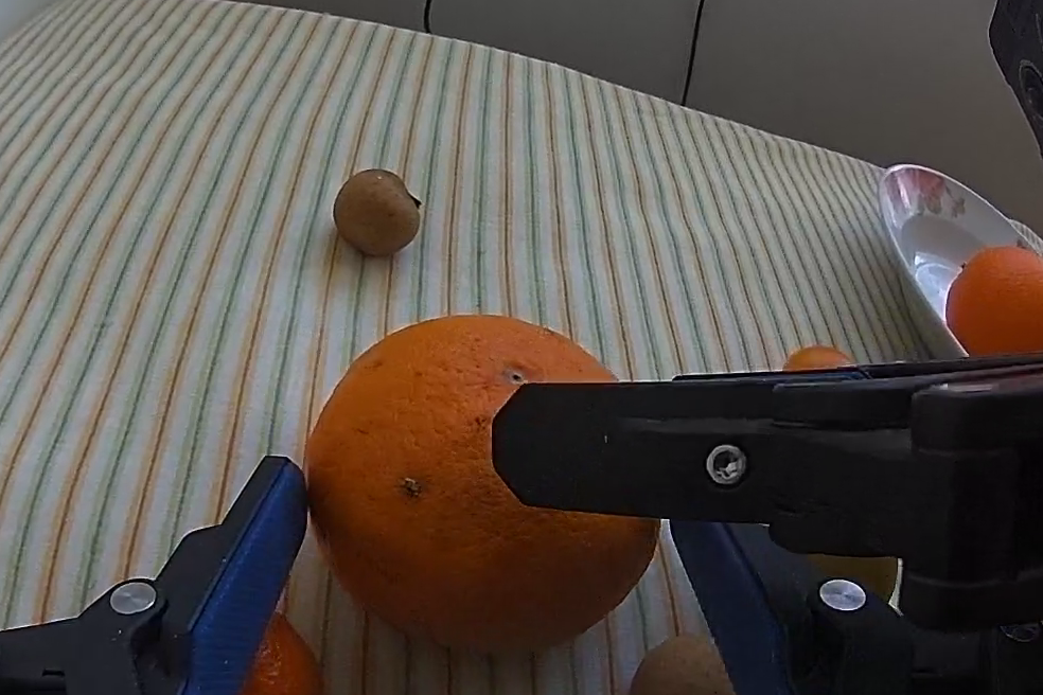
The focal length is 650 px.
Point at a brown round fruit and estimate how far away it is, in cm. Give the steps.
Position in the image: (375, 216)
Edges: (348, 180), (404, 247)
Span in pixels = sqrt((404 - 348)^2 + (247 - 180)^2) = 87 px
Physical span ≈ 2.6 cm
Depth = focal length * physical span / span in pixels = 650 * 2.6 / 87 = 19.4 cm
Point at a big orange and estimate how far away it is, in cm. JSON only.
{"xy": [423, 531], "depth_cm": 9.8}
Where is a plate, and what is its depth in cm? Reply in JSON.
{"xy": [935, 220], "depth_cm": 28.7}
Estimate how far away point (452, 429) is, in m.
0.10
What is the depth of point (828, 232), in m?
0.28
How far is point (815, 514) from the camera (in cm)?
5.7
